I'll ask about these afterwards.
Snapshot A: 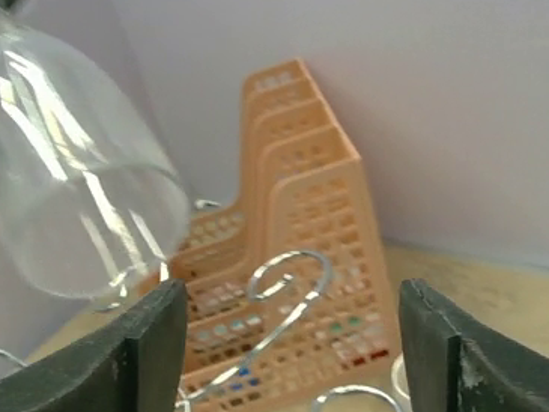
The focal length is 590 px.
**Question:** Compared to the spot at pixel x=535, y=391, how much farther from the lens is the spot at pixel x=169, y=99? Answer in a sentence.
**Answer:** My estimate is 961 mm.

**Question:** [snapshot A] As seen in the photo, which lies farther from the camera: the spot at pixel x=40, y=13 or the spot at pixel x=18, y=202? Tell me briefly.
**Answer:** The spot at pixel x=40, y=13.

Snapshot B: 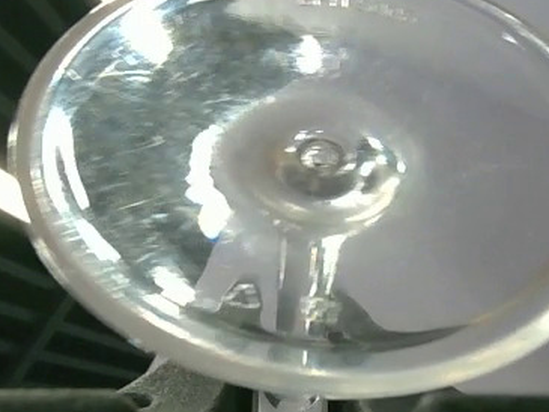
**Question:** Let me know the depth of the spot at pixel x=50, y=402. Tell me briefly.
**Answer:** 35 mm, roughly.

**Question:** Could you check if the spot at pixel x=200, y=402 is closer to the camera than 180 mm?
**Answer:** yes

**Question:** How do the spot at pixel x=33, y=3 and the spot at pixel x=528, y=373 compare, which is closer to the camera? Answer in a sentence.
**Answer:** The spot at pixel x=528, y=373 is nearer the lens.

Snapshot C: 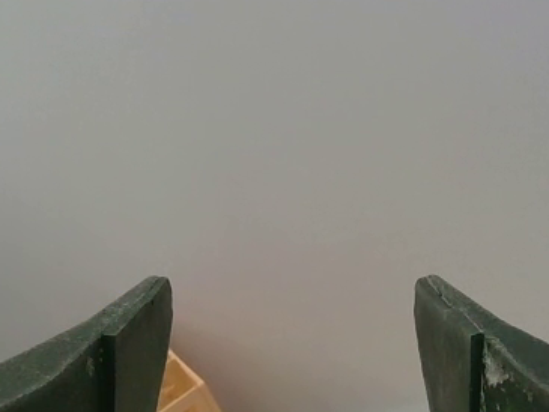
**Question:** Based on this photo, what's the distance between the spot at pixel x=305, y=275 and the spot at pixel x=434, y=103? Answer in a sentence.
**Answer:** I'd say 272 mm.

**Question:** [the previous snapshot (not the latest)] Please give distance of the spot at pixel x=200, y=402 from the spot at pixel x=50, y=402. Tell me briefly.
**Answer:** Roughly 40 mm.

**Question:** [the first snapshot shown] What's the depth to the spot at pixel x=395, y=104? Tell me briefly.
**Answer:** 753 mm from the camera.

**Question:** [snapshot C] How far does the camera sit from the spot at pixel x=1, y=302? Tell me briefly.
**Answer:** 918 mm, roughly.

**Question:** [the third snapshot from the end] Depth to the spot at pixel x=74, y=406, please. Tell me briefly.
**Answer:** Approximately 75 mm.

